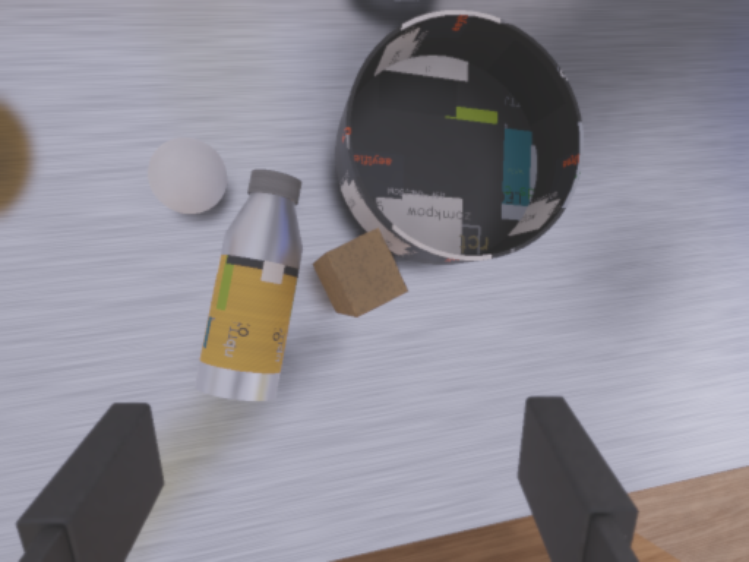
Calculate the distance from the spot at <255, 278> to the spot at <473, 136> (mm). 180 mm
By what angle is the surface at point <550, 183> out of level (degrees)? 89 deg
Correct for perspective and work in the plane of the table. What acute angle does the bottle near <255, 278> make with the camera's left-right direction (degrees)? 80 deg
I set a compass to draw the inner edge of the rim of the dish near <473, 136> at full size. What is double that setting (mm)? 141 mm
